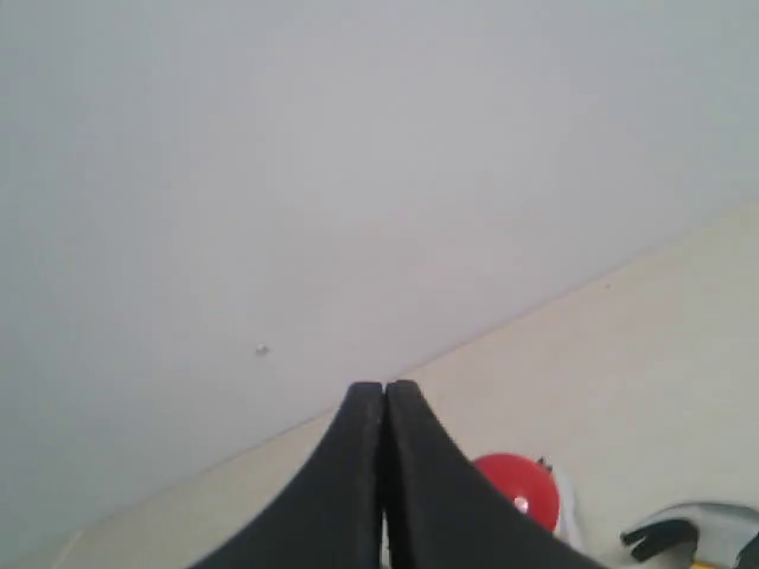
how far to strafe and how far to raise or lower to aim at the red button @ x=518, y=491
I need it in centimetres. The horizontal and vertical correction to target the red button @ x=518, y=491 is 9.3 cm right and 20.1 cm down.
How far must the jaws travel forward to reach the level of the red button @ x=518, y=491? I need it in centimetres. The forward offset of the red button @ x=518, y=491 from the gripper's fingertips along the gripper's pointing direction is 20.6 cm.
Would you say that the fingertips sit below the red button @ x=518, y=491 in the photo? No.
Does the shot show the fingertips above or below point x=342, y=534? The fingertips appear above point x=342, y=534 in the shot.
